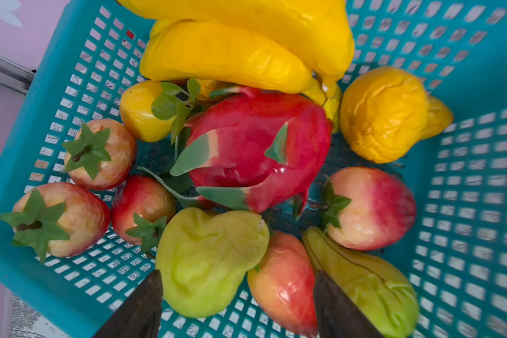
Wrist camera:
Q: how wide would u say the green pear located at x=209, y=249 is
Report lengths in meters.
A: 0.063
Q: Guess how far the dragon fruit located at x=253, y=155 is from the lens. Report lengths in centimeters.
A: 13.7
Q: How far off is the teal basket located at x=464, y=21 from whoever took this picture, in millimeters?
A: 133
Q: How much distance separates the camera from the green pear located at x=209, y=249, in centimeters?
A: 14.3
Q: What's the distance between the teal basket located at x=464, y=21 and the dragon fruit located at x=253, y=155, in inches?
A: 5.8
